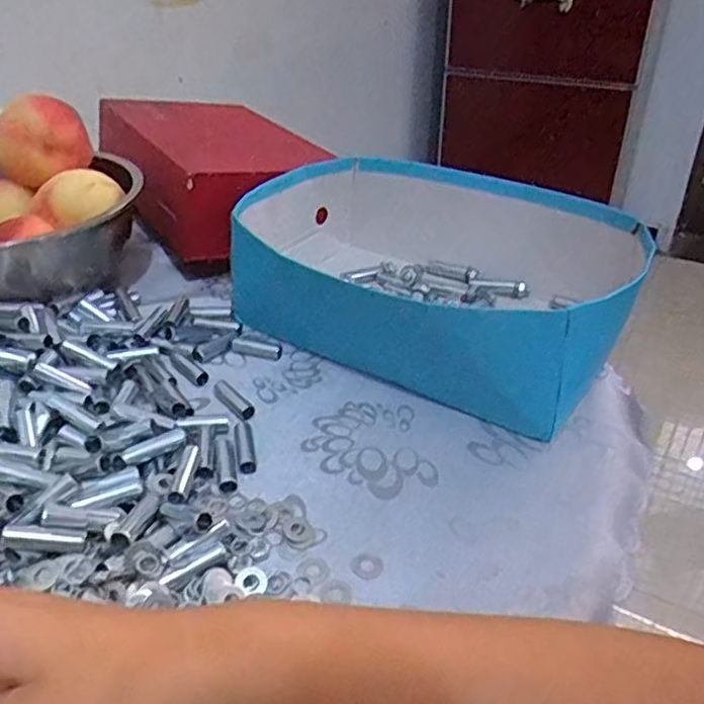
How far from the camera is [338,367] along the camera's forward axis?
1.684 feet

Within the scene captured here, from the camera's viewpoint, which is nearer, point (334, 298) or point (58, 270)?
point (334, 298)

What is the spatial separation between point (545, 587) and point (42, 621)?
0.805 feet

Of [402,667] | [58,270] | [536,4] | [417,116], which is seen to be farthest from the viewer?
[417,116]

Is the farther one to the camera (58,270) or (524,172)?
(524,172)

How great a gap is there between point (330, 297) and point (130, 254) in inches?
11.47

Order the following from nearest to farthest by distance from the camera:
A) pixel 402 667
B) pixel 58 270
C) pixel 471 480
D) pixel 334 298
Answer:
pixel 402 667, pixel 471 480, pixel 334 298, pixel 58 270

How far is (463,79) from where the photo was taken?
203.7 centimetres

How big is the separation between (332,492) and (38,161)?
1.321 ft

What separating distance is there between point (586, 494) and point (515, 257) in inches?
10.44

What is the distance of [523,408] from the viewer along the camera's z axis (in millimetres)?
447

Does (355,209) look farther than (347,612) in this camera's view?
Yes

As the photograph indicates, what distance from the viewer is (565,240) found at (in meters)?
0.577

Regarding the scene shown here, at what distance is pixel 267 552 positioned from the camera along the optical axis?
0.365 metres

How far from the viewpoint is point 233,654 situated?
0.235m

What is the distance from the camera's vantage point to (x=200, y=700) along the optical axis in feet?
0.738

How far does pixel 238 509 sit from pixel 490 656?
0.184 metres

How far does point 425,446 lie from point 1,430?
256 mm

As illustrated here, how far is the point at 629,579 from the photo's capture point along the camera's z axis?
0.369m

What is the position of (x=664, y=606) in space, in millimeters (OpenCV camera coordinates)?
(576, 470, 1241)

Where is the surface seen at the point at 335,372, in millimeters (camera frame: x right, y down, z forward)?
(-13, 16, 510)

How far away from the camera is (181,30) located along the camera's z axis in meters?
1.177

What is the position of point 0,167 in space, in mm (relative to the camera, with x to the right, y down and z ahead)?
(-308, -162, 589)
